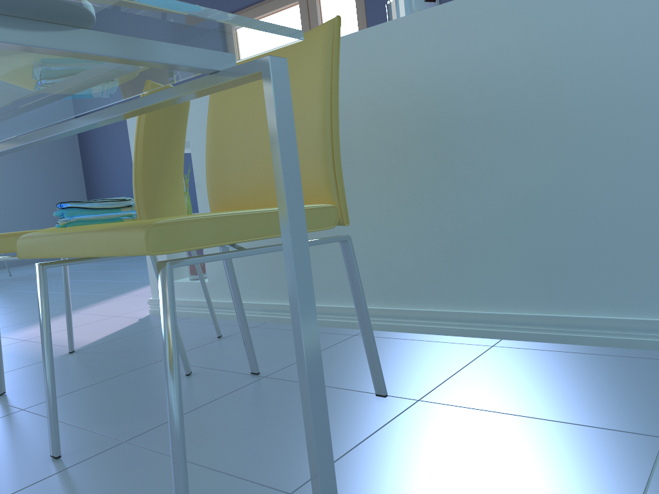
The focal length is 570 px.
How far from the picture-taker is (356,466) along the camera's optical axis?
814 millimetres

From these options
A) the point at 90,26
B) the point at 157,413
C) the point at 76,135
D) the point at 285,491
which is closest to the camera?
the point at 90,26

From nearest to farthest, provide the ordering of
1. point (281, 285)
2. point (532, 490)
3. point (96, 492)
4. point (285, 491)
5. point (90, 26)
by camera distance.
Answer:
point (90, 26) → point (532, 490) → point (285, 491) → point (96, 492) → point (281, 285)

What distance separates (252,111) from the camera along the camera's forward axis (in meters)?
1.13

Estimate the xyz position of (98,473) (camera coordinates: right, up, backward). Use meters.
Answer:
(-0.36, -0.35, -0.88)

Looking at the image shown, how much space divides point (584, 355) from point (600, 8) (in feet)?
2.30

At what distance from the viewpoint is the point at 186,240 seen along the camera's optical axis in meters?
0.73

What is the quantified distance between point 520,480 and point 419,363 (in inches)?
20.5

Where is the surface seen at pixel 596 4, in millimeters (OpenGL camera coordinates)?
(536, 486, -1144)

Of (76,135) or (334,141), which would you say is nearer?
(334,141)

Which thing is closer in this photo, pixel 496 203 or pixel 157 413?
pixel 157 413

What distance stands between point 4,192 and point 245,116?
18.4 ft

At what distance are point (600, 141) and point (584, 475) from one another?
72cm

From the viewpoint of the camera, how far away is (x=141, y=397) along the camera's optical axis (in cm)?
123

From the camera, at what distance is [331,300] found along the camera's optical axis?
167 centimetres

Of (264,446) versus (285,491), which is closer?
(285,491)

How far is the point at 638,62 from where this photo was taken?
111cm

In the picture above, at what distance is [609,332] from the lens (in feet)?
3.96

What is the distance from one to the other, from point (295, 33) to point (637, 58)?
0.78 meters

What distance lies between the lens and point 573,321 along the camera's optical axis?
4.10 feet

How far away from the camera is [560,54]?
1.20m

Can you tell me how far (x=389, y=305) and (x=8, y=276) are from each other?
4.33 meters

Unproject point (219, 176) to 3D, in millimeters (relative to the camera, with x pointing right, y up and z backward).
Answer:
(-227, 145, -1175)
